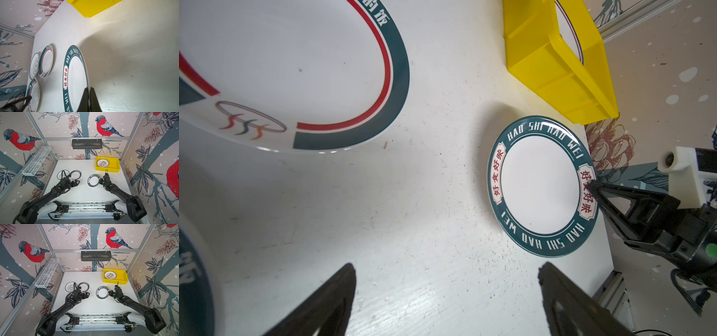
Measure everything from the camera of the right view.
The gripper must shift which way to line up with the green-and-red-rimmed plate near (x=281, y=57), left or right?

left

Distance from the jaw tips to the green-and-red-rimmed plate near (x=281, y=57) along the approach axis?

around 0.106 m

